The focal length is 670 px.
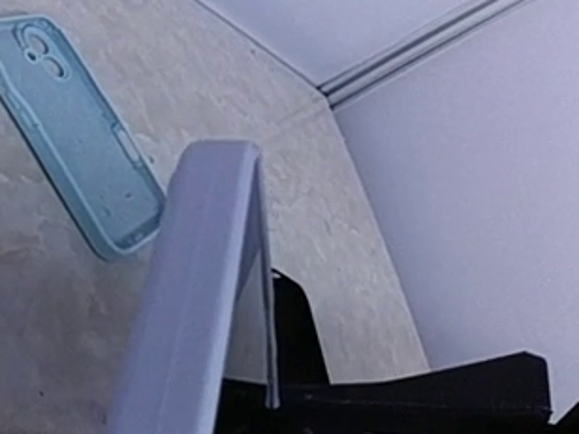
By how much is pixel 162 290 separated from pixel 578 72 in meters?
0.869

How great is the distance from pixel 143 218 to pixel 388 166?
0.595 metres

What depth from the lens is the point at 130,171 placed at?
15.23 inches

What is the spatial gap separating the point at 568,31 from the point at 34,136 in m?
0.758

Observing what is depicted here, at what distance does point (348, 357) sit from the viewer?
0.564m

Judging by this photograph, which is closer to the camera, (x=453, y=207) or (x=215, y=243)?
(x=215, y=243)

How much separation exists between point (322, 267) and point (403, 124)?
0.393 m

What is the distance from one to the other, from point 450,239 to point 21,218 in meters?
0.660

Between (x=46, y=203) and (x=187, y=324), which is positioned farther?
(x=46, y=203)

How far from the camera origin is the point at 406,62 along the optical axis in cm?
92.6

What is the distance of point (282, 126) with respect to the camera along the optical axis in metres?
0.683

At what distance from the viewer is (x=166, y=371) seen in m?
0.069

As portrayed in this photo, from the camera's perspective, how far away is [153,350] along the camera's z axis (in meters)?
0.070

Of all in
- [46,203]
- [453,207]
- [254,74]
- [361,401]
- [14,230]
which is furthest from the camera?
[453,207]

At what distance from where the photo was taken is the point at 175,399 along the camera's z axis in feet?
0.218

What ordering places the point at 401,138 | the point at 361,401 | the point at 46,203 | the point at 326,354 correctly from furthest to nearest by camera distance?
the point at 401,138, the point at 326,354, the point at 46,203, the point at 361,401

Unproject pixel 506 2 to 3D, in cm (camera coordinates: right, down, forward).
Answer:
(30.6, -29.8, 86.5)

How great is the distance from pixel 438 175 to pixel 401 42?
19.4 cm

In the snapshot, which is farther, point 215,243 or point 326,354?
point 326,354

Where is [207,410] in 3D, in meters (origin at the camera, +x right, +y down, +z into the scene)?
(-0.008, 0.020, 0.066)

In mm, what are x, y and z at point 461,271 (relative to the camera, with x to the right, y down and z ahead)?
(224, 67, 844)

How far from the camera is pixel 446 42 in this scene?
908 mm

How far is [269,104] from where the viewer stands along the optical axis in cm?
67.8
